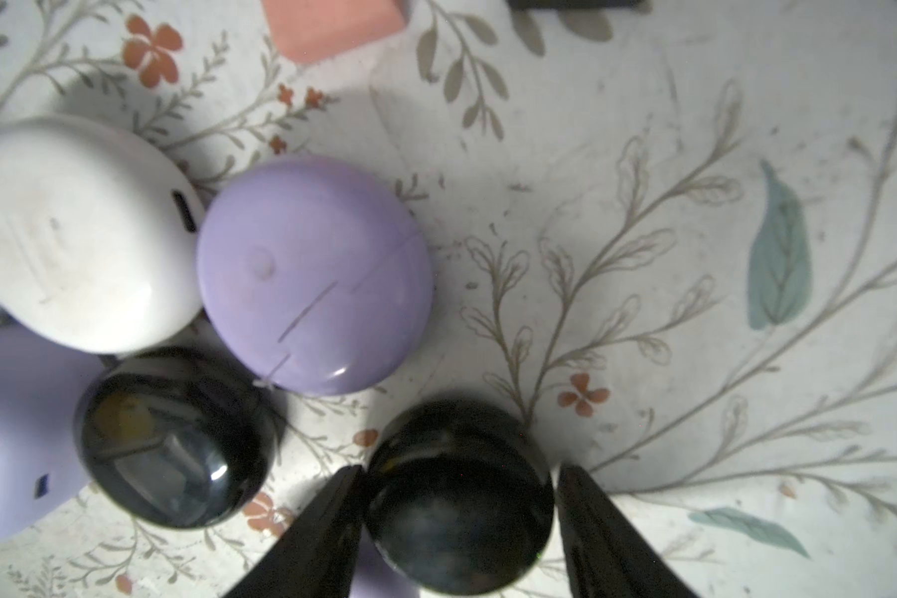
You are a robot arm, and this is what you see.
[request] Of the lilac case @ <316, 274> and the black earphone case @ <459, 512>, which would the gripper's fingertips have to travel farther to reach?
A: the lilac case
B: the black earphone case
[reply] A
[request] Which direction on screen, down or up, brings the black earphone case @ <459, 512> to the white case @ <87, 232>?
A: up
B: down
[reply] A
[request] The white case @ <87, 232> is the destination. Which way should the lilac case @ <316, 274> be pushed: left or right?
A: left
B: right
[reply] A
